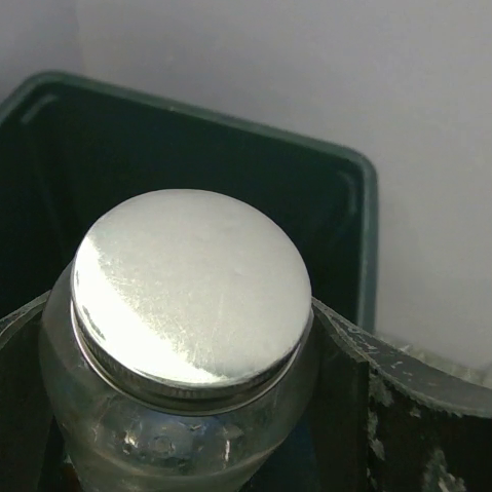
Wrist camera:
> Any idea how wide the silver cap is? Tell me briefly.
Best guess: 5.3 centimetres.
